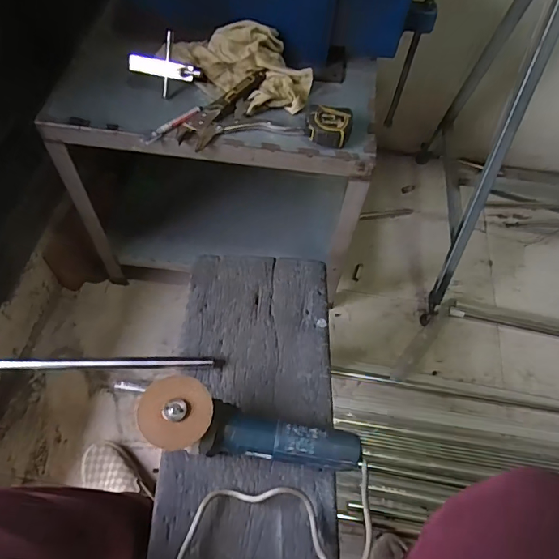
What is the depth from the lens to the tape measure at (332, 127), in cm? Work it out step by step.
Edge pixels: (306, 125), (352, 125)
True size across the view ≈ 8.1 cm
Apparent size = 352 − 306 = 46 px
Focal length ≈ 450 px
Distance = focal length × true size ÷ apparent size = 450 × 8.1 ÷ 46 = 79.2 cm
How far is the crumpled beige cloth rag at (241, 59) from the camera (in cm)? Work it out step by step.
Edge pixels: (173, 46), (307, 101)
True size across the view ≈ 26.7 cm
Apparent size = √((307 − 173)² + (101 − 46)²) = 145 px
Distance = focal length × true size ÷ apparent size = 450 × 26.7 ÷ 145 = 82.9 cm
